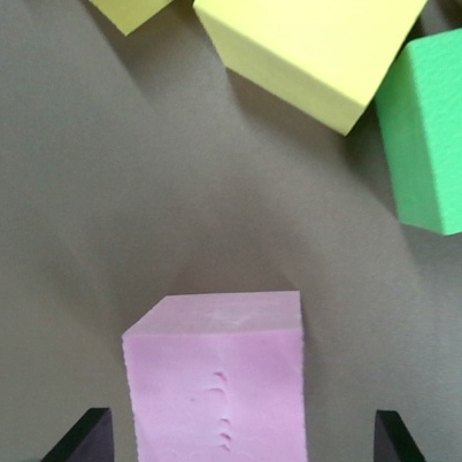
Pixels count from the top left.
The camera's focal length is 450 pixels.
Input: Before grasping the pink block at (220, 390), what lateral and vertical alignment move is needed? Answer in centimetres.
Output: 0.7 cm to the left, then 2.0 cm up
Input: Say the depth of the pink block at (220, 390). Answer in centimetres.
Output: 15.5 cm
